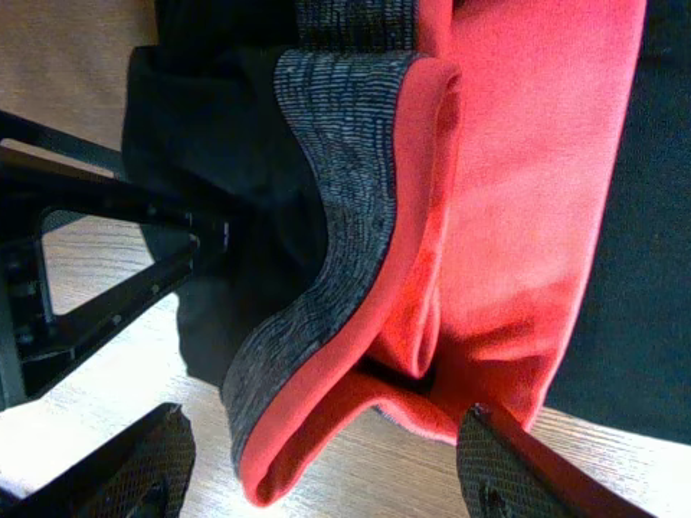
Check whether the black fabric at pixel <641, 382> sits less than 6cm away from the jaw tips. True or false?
false
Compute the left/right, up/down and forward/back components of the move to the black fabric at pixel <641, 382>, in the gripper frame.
9.9cm to the right, 2.4cm down, 4.4cm forward
